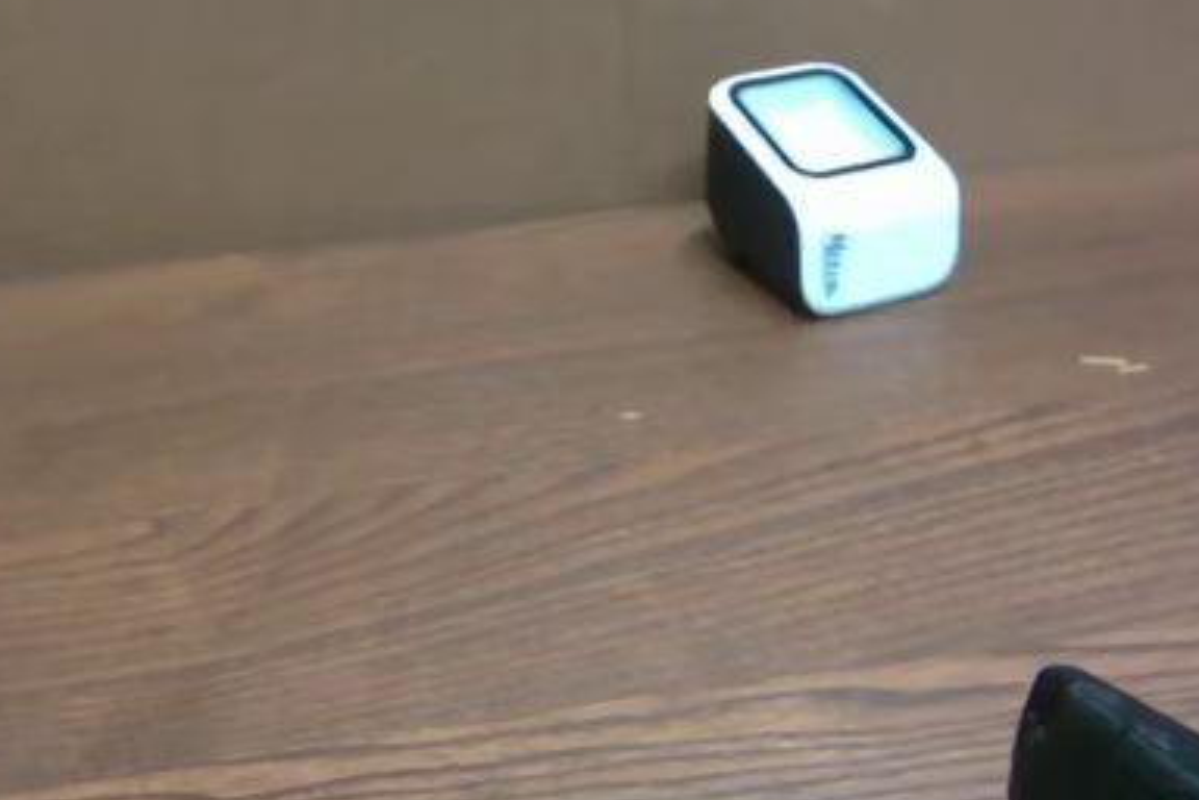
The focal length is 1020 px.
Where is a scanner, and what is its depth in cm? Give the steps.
Pixel: (832, 189)
Edges: (707, 190), (960, 190)
Size in the image = 960 - 707 = 253 px
True size ~ 12.1 cm
Depth = focal length * true size / size in the image = 1020 * 12.1 / 253 = 48.8 cm
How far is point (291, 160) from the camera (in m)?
0.606
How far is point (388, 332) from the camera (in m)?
0.518
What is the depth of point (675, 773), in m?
0.283
